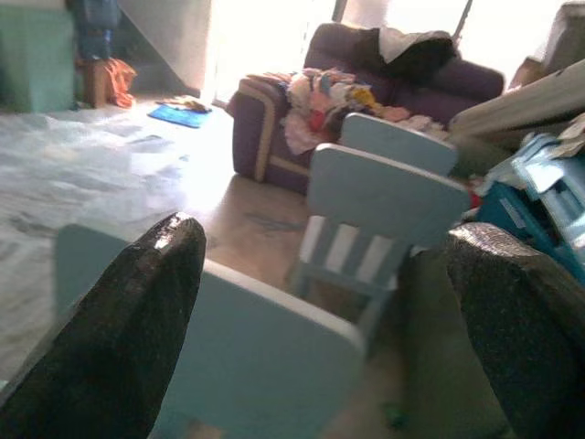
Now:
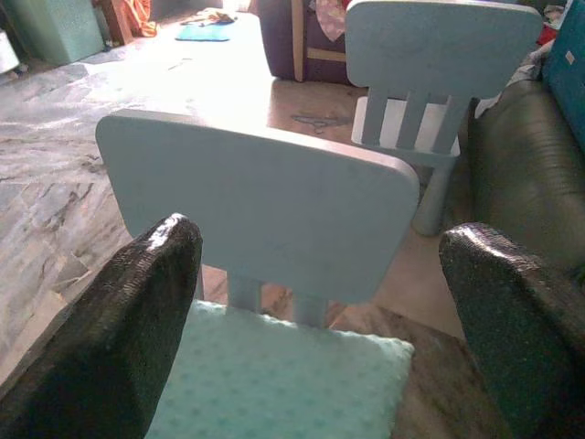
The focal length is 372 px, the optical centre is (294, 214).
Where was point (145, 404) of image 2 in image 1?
on the gripper
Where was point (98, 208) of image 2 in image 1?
[14, 273]
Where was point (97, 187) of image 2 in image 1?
[21, 248]
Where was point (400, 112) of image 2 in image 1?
[349, 240]
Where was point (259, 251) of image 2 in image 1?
[198, 384]
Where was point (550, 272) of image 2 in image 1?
on the gripper
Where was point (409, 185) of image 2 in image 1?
[357, 351]
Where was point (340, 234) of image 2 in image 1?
[285, 384]
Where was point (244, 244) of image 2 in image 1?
[184, 375]
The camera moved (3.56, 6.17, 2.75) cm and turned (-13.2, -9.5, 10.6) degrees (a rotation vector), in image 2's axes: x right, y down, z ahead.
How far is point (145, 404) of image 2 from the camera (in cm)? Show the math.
Same point in image 1: it moves with the camera, so can't triangulate
Depth by eye ≈ 7.3 cm
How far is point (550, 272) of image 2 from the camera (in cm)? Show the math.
Same point in image 1: it moves with the camera, so can't triangulate
Depth by eye ≈ 7.0 cm
